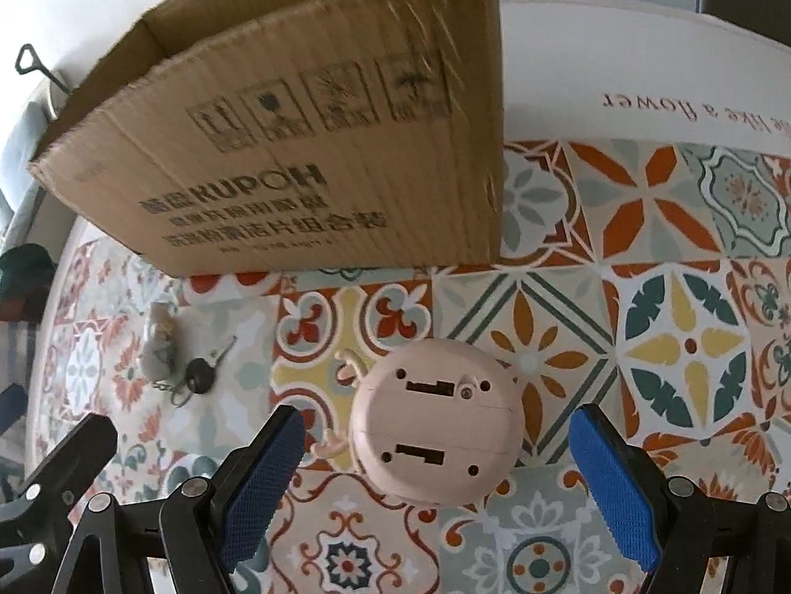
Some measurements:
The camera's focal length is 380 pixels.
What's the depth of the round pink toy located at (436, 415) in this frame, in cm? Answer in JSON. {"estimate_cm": 13.9}
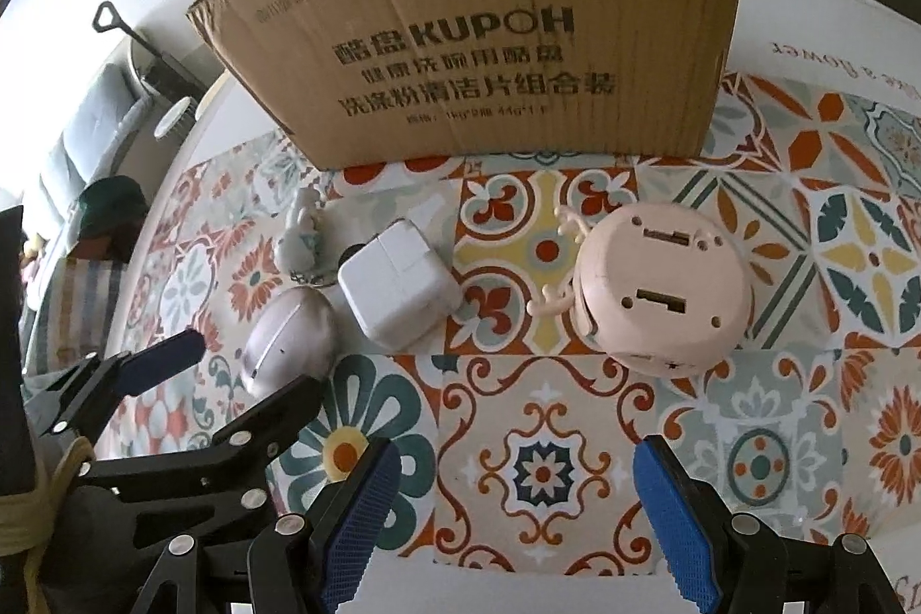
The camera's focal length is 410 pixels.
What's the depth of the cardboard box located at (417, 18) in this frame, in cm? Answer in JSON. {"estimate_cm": 11.8}
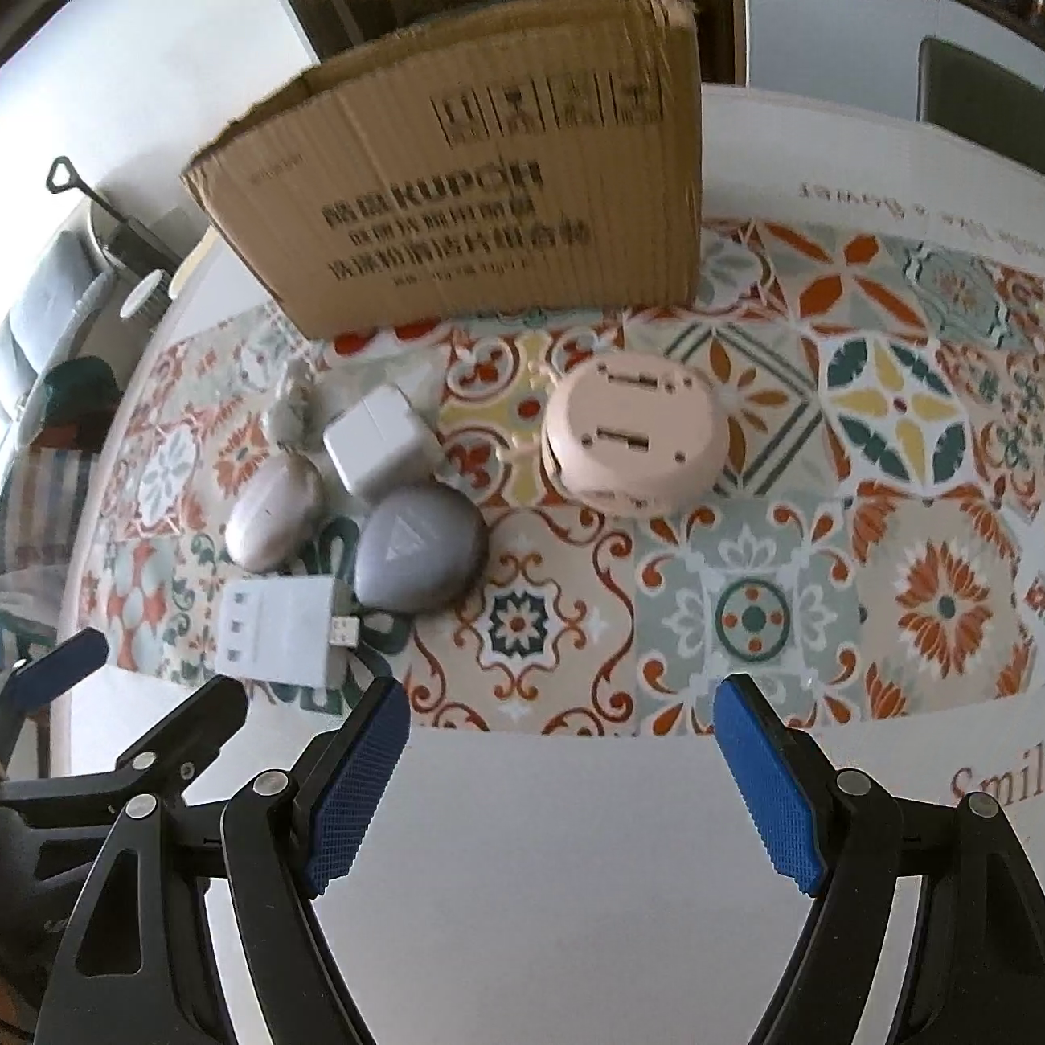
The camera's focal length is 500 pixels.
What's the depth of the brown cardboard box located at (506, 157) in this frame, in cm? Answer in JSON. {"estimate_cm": 14.4}
